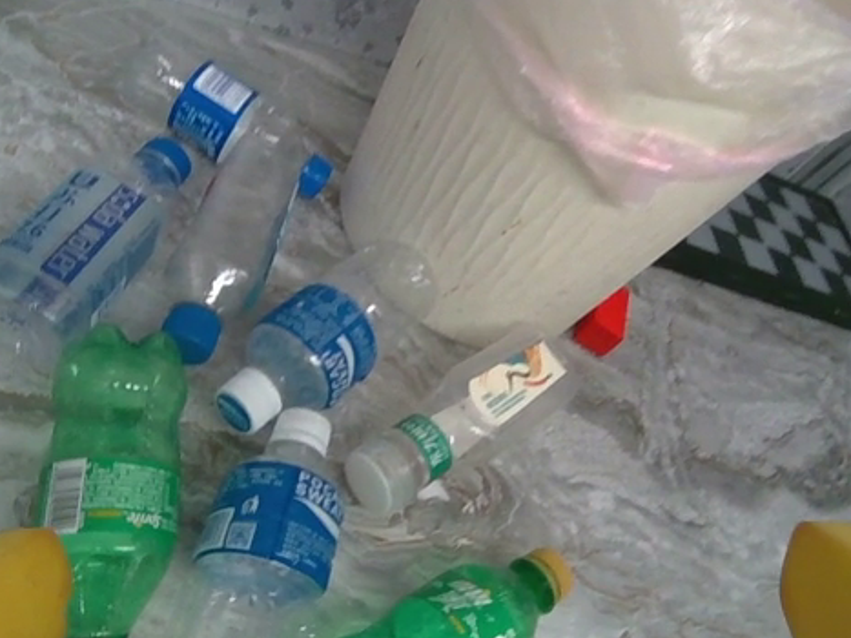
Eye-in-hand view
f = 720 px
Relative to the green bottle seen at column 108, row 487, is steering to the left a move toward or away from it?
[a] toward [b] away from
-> a
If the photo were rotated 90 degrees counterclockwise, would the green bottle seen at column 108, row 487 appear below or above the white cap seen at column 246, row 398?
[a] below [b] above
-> a
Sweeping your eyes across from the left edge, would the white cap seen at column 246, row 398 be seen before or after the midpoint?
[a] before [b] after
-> a
